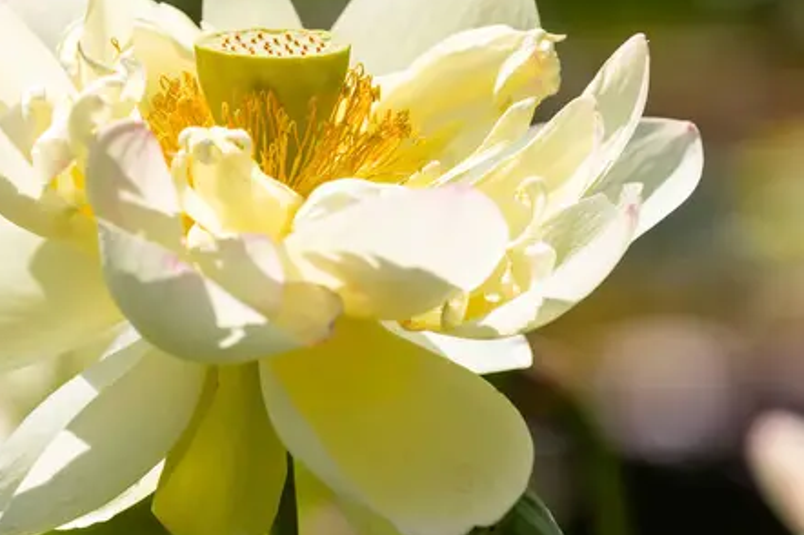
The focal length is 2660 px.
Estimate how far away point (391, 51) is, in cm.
66.2
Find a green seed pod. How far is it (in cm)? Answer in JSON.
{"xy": [273, 70], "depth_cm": 60.6}
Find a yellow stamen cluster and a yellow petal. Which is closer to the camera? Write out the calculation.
Yellow stamen cluster: pixel (297, 141), depth ≈ 62.8 cm
Yellow petal: pixel (399, 432), depth ≈ 55.0 cm
Depths: 55.0 < 62.8
Closer: yellow petal
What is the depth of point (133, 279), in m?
0.522
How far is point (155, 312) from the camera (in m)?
0.522
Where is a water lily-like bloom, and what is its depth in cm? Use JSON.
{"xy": [251, 237], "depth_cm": 53.6}
